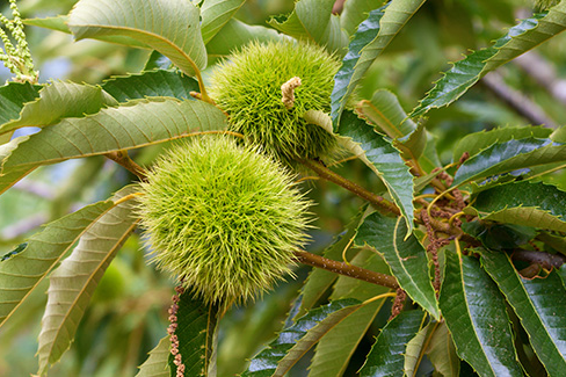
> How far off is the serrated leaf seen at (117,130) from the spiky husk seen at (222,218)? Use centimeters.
5.4 cm
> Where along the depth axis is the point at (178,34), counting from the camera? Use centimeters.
34.0 cm
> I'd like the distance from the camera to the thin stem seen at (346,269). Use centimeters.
37.1 cm
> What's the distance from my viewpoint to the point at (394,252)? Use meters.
0.343 m
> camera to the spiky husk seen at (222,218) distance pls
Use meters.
0.336 m
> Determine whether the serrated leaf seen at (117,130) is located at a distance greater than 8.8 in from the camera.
Yep
